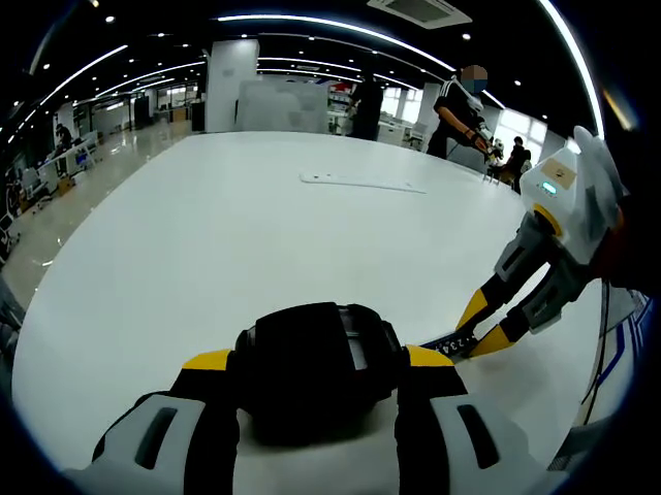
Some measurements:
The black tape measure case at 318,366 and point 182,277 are 7 inches apart.
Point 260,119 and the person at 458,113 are 46 inches apart.
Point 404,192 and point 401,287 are 12 inches apart.
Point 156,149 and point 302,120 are 157 inches apart.
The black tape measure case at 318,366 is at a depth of 3 inches.
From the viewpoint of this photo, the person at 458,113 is 38 inches away.
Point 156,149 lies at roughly 116 inches from the camera.
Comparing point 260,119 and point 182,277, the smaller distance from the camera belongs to point 182,277.
